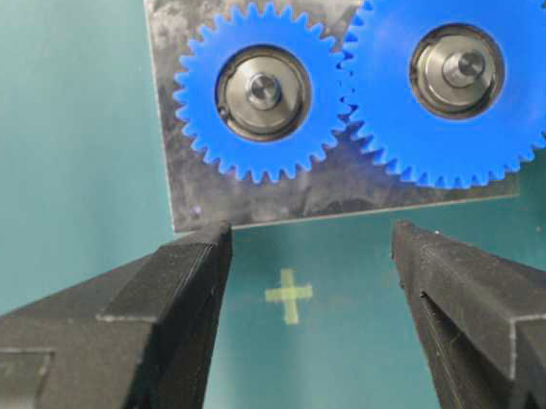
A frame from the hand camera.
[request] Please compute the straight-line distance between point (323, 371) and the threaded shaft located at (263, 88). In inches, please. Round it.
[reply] 6 inches
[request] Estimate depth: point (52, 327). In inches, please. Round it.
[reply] 3 inches
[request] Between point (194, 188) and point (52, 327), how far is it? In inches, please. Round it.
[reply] 7 inches
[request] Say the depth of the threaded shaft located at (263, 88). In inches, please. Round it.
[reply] 8 inches
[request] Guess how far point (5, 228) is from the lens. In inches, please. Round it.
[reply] 11 inches
